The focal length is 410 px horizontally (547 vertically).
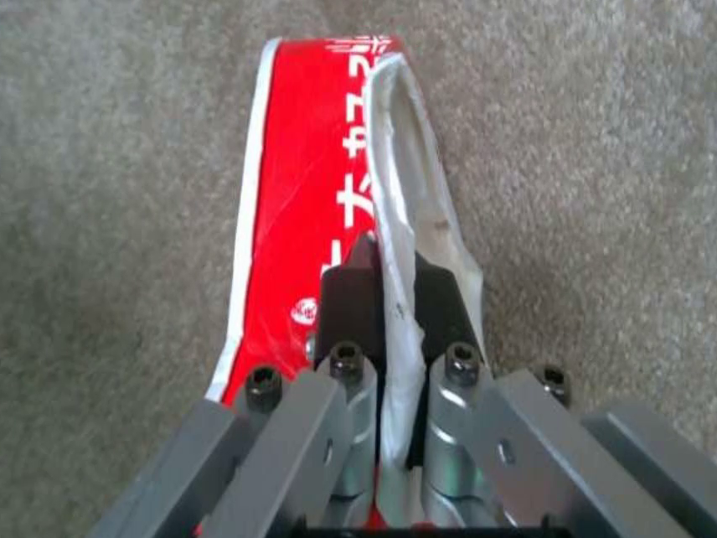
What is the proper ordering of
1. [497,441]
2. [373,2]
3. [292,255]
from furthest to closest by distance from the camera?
1. [373,2]
2. [292,255]
3. [497,441]

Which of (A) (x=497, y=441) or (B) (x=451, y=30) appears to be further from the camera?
(B) (x=451, y=30)

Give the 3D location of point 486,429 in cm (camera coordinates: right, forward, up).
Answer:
(2.7, 8.6, -2.5)

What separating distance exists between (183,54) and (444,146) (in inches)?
4.63

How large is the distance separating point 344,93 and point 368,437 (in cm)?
9.2

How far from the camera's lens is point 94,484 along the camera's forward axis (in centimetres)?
16.7

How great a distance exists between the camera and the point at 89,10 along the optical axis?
179 mm

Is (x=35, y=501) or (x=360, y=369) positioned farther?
(x=35, y=501)

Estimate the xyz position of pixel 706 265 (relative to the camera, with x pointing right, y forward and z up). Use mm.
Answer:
(130, 154, 1)

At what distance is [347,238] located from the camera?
0.138m

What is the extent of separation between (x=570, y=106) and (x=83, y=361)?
0.715ft

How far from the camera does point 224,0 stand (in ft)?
0.573

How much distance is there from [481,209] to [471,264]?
18mm

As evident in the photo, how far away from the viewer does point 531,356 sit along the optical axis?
6.19 inches

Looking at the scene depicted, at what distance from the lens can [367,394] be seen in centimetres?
9.3

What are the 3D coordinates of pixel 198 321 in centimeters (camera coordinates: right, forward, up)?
(-6.8, 16.8, -1.7)

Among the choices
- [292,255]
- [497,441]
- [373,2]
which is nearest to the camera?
[497,441]

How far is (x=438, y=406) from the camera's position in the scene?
94mm

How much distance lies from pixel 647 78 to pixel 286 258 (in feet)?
0.487

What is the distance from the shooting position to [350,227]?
13.8cm

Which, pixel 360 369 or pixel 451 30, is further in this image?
pixel 451 30

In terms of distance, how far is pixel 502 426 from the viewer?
0.081m
